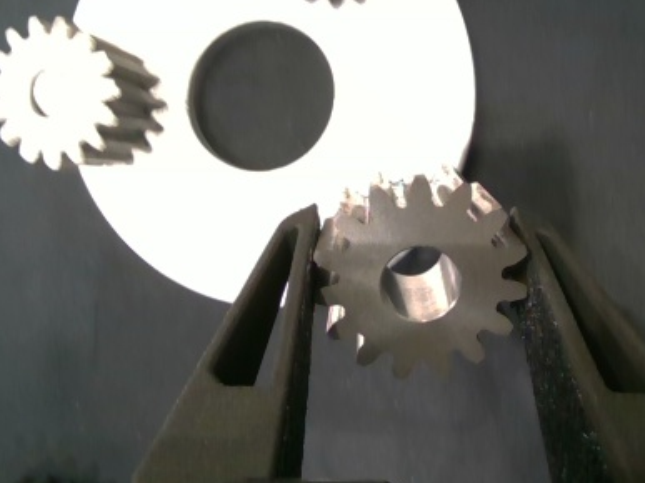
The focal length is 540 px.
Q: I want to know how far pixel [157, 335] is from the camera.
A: 20.6cm.
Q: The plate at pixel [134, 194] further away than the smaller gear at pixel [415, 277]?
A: Yep.
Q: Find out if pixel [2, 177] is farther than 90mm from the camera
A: Yep.
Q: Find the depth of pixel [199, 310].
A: 20.2cm.
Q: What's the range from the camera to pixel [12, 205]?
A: 21.3cm.
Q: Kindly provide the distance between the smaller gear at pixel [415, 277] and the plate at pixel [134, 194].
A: 11.2cm.
